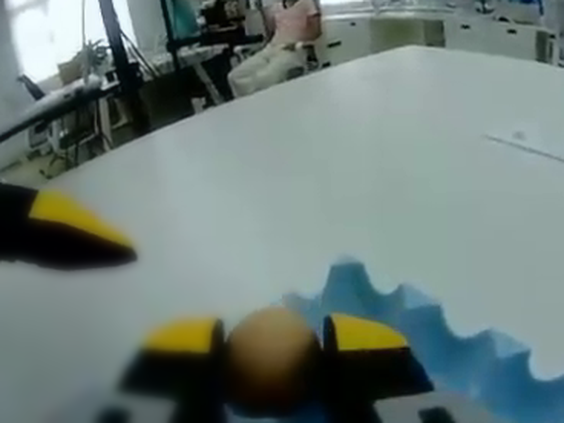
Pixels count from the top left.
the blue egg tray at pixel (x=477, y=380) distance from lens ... 10.2 cm
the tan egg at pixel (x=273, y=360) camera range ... 10.8 cm
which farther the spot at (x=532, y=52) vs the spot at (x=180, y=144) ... the spot at (x=532, y=52)
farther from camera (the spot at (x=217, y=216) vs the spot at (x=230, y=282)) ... the spot at (x=217, y=216)
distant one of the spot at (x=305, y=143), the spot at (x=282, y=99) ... the spot at (x=282, y=99)
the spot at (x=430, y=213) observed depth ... 23.3 cm
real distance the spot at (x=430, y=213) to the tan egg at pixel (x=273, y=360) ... 17.9 cm
